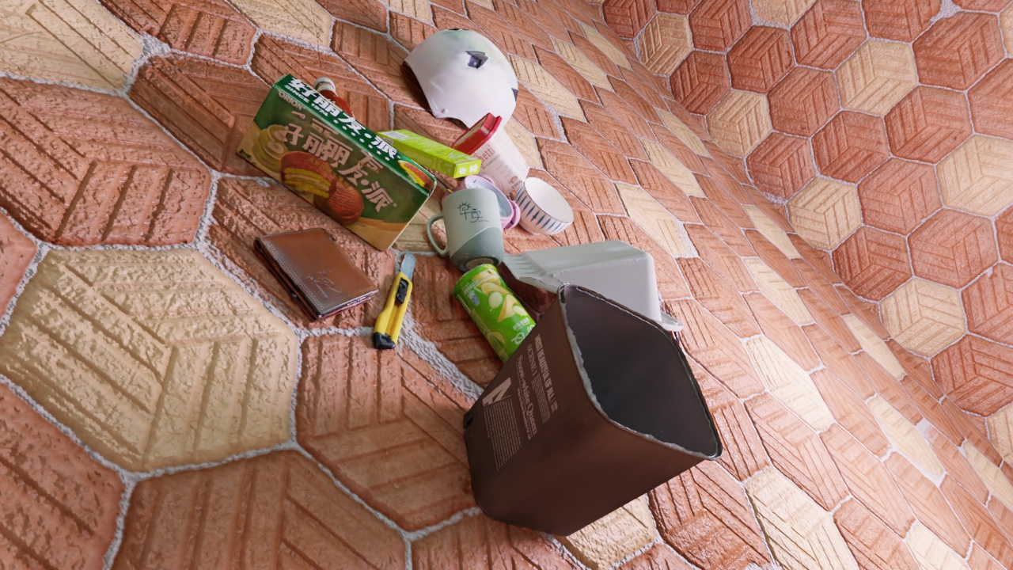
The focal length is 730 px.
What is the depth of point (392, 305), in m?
0.932
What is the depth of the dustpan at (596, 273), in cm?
111.2
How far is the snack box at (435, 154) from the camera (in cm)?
118.7
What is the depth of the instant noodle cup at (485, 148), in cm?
130.3
